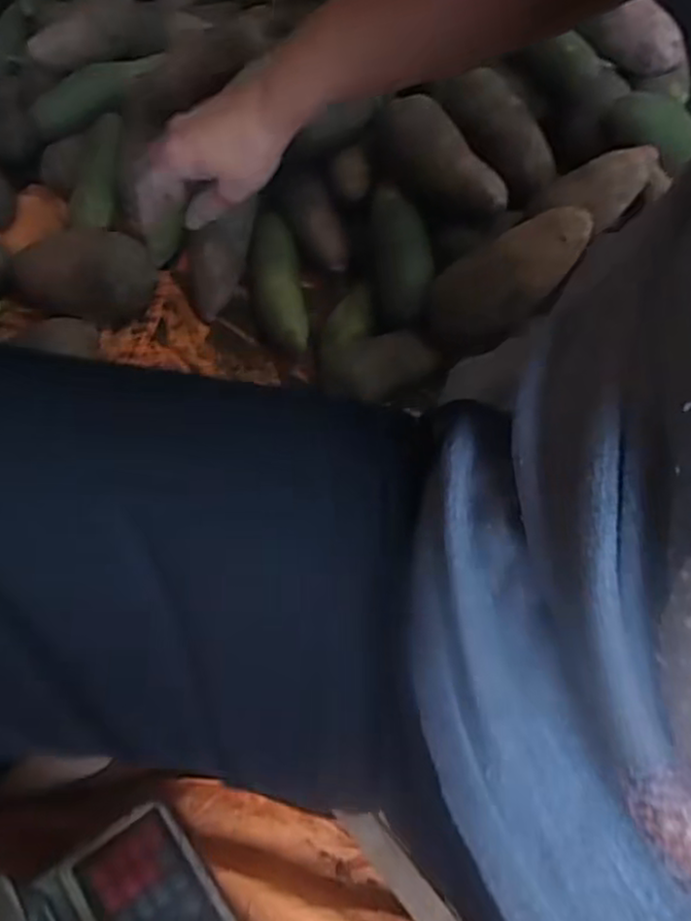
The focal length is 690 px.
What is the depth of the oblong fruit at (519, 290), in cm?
67.7
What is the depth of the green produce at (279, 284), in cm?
79.1
